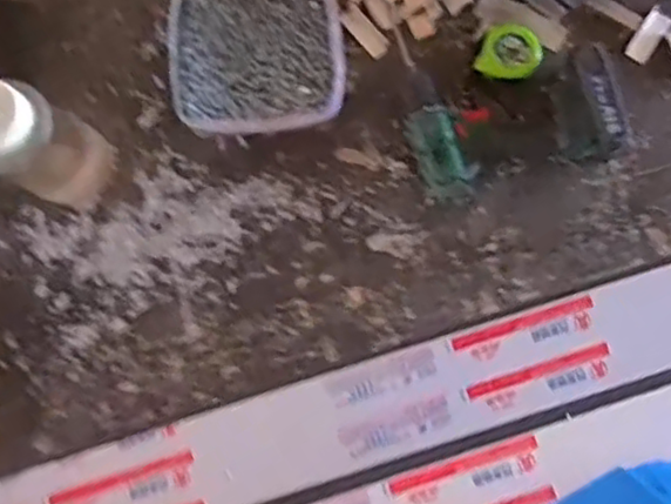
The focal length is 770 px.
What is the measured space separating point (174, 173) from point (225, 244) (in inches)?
4.05

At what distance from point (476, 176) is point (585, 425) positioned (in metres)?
0.329

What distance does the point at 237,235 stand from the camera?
2.841 feet

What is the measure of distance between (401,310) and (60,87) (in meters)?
0.471

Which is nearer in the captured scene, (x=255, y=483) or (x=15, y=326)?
(x=255, y=483)

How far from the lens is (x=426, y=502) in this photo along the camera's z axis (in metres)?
0.550

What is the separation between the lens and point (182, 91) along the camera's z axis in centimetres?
86.7

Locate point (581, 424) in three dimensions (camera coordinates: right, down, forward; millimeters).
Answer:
(176, 122, 546)

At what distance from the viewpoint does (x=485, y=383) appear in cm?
56.4

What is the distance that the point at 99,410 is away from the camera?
0.857 meters

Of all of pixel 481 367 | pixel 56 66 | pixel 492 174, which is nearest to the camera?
pixel 481 367

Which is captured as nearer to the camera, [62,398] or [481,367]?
[481,367]

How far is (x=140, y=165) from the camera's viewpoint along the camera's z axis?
89.1 cm

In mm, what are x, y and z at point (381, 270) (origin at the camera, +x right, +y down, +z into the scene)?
(52, 19, 843)

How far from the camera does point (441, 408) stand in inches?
22.29

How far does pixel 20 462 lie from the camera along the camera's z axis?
0.861 metres

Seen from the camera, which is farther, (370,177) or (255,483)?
(370,177)

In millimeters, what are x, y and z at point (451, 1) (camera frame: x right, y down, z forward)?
(134, -289, 863)

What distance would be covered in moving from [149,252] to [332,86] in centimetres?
27.4

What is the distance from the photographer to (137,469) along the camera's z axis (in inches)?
22.99

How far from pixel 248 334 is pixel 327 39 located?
0.335 m

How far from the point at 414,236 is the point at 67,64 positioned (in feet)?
1.489

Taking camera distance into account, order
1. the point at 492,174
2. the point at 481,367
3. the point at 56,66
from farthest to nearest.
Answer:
the point at 56,66 > the point at 492,174 > the point at 481,367
